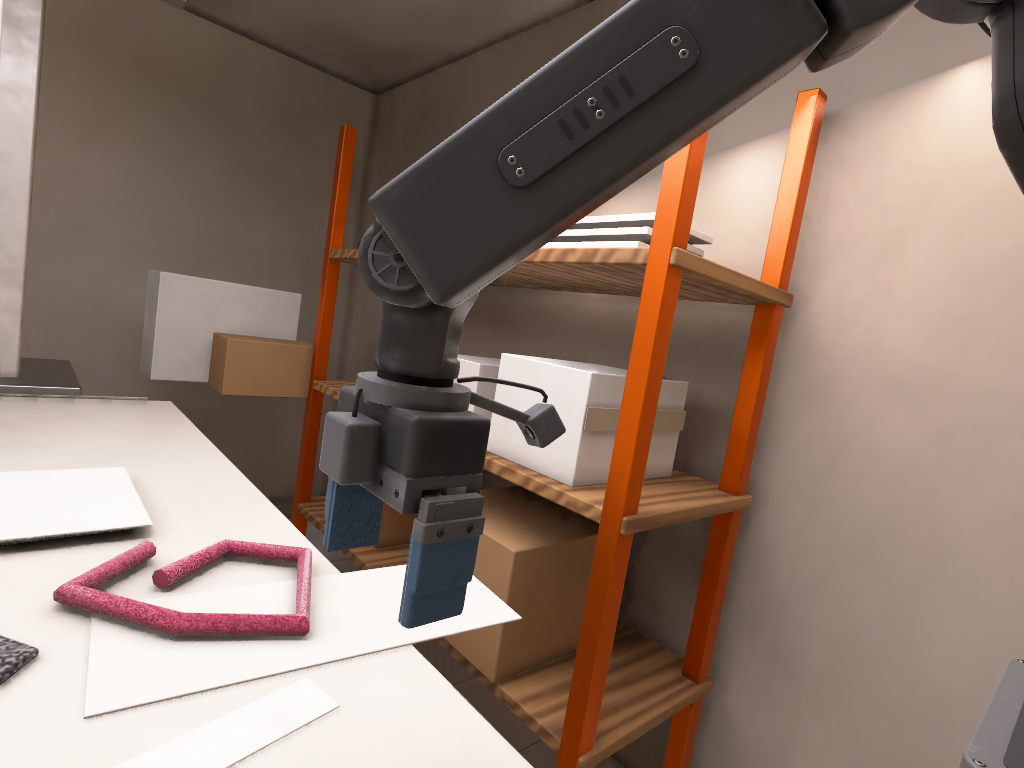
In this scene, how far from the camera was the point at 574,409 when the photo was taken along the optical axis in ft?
3.38

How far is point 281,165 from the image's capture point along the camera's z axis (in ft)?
8.08

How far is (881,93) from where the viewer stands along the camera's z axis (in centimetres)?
108.9

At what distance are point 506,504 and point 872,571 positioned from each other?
76.6cm

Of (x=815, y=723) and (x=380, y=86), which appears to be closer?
(x=815, y=723)

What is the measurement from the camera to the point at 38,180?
195.0 cm

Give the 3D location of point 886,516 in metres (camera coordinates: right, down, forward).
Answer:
(0.711, 0.251, 1.046)

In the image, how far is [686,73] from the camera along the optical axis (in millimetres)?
245

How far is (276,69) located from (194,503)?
223.4 centimetres

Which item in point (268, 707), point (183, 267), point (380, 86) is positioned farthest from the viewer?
point (380, 86)

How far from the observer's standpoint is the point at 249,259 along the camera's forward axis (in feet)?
8.02

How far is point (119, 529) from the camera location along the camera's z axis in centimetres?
70.8

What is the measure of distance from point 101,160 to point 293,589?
2.18 m

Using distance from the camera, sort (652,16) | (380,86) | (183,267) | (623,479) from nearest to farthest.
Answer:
1. (652,16)
2. (623,479)
3. (183,267)
4. (380,86)

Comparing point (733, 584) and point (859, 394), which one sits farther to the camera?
point (733, 584)

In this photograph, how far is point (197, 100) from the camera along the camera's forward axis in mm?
2215

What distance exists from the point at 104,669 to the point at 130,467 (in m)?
0.60

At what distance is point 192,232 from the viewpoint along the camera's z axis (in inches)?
89.94

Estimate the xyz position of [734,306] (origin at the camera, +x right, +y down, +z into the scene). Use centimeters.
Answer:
(52.1, -18.1, 129.0)

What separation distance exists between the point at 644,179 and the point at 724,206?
265 millimetres

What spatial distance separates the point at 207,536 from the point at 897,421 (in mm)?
1187

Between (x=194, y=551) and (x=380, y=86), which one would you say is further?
(x=380, y=86)

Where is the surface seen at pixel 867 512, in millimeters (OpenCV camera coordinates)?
(690, 249, 1069)
